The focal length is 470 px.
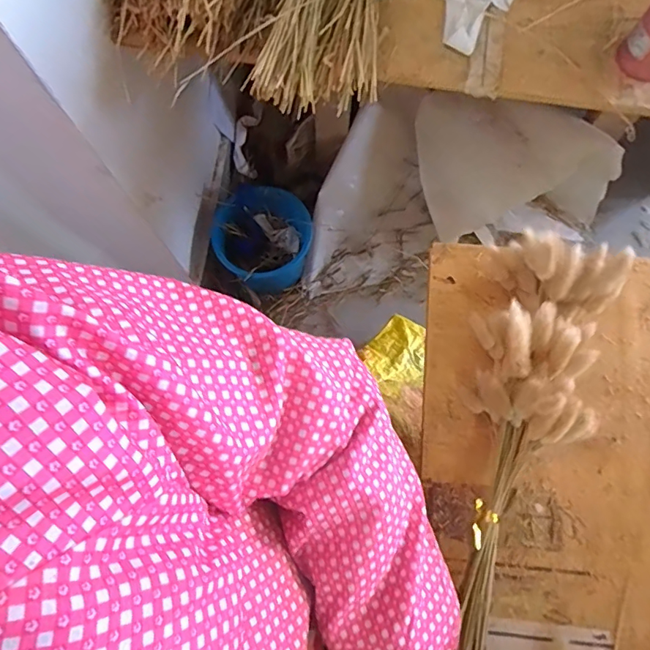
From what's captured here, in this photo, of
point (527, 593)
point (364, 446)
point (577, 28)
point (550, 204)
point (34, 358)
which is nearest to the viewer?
point (34, 358)

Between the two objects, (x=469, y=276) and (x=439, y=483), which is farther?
(x=469, y=276)

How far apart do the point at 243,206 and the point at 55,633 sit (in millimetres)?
844

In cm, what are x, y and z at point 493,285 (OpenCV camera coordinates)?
(16.8, -4.0, 47.0)

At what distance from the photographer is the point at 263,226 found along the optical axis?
964 mm

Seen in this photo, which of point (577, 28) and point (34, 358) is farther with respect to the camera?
point (577, 28)

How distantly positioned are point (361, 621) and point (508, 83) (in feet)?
1.790

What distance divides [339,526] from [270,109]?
0.945 m

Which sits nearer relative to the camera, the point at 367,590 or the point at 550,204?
the point at 367,590

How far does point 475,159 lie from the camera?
3.179ft

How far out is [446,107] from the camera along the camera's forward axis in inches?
36.98

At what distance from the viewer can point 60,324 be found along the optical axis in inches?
6.22

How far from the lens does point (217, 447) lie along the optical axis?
0.205 metres

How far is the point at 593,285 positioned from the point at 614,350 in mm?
72

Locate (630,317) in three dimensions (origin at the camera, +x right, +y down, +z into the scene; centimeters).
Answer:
(28.8, -0.7, 44.4)

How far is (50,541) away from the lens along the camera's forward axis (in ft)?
0.455

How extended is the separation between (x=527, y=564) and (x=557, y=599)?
3.4 centimetres

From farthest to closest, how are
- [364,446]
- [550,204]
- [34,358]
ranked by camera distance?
1. [550,204]
2. [364,446]
3. [34,358]

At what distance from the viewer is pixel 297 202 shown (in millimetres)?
961

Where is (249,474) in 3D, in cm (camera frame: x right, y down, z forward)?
(-4.1, 8.2, 26.0)

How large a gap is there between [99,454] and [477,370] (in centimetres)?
36.1

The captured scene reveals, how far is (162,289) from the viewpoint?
24.8 cm

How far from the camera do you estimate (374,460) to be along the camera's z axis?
11.57 inches
